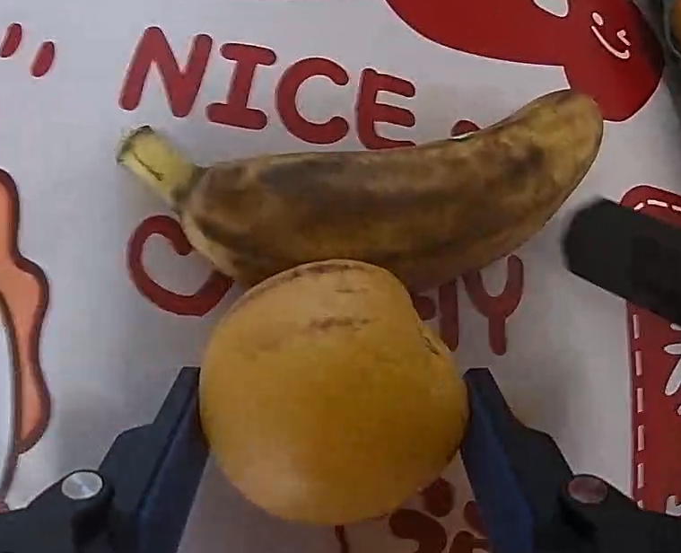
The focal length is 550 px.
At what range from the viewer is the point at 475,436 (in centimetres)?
10.0

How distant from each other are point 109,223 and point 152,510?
83 mm

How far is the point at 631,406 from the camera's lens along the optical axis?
169 millimetres

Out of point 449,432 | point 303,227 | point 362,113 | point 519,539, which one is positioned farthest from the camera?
point 362,113

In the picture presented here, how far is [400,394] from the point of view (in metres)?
0.090

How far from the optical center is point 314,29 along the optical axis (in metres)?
0.170

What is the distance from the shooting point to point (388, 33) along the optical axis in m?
0.179

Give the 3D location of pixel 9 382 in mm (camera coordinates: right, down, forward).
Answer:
(-80, 27, 115)

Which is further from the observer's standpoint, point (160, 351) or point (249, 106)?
point (249, 106)

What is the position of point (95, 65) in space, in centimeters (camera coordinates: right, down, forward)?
(-7.3, -6.2, 14.4)

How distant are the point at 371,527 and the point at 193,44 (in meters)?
0.148

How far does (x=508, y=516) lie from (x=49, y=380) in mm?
105

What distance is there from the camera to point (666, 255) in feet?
0.311

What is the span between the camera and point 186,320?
13.4 cm

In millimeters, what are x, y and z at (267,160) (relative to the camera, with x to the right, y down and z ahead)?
(-17, -27, 127)

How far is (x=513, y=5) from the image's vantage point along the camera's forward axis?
0.679 feet

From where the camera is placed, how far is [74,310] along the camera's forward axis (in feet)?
0.410

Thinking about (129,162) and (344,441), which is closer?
(344,441)

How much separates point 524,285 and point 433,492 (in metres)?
0.069

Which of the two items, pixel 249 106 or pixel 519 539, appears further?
pixel 249 106

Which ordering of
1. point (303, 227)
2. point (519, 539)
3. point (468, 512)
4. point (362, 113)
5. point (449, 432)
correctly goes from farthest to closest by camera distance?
point (362, 113), point (468, 512), point (303, 227), point (449, 432), point (519, 539)

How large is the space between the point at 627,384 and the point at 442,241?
99mm

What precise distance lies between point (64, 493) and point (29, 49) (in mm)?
132
